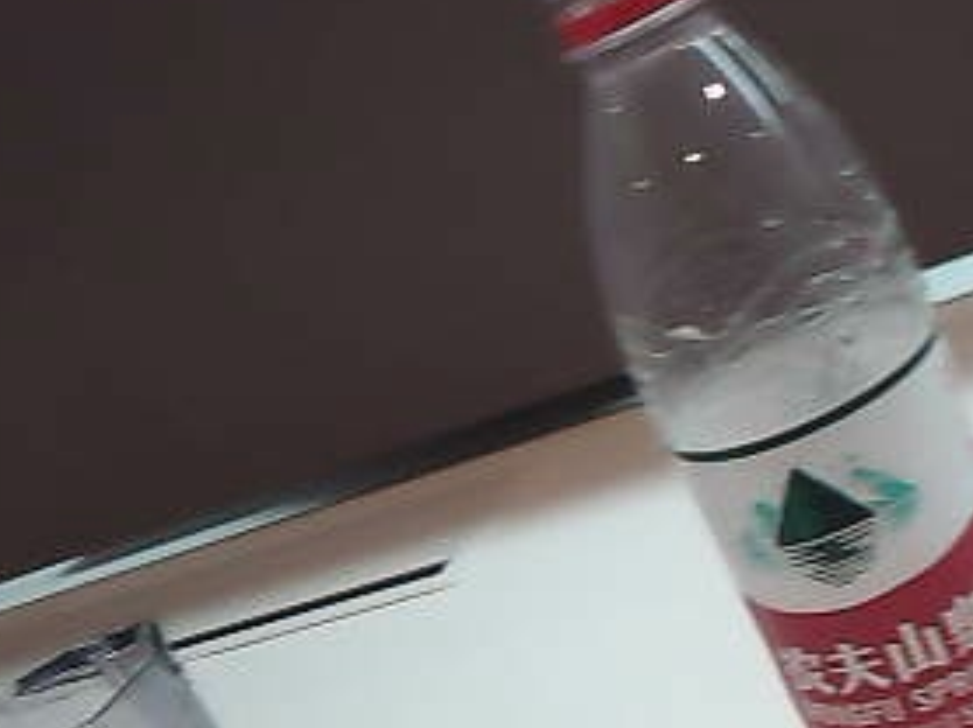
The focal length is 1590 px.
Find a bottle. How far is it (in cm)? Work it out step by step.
Pixel: (845, 439)
Edge pixels: (680, 464), (950, 357)
Apparent size = sqrt((950 - 680)^2 + (464 - 357)^2) = 290 px
True size: about 5.9 cm
Depth = focal length * true size / apparent size = 1590 * 5.9 / 290 = 32.3 cm
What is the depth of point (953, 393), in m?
0.329
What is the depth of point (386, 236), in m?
0.778
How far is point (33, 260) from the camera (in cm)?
83.9
